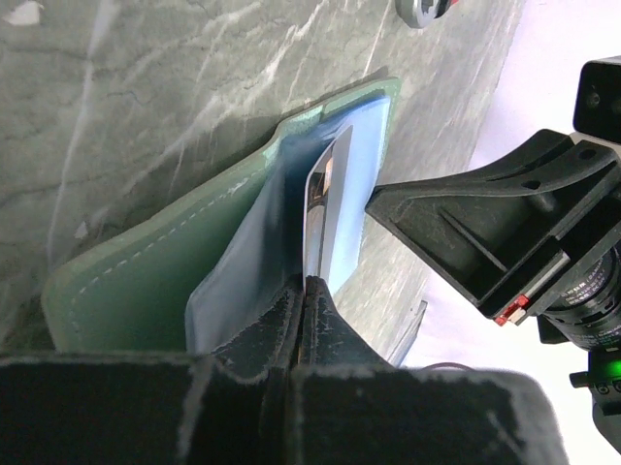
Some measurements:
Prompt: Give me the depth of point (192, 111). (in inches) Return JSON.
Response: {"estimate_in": 3.7}

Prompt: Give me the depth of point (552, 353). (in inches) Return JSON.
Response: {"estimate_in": 23.8}

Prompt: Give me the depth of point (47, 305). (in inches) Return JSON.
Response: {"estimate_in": 3.1}

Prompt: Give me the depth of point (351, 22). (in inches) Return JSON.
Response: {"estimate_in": 5.5}

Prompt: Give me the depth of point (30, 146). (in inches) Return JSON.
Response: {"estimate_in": 2.7}

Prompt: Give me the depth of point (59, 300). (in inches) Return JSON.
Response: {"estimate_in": 3.1}

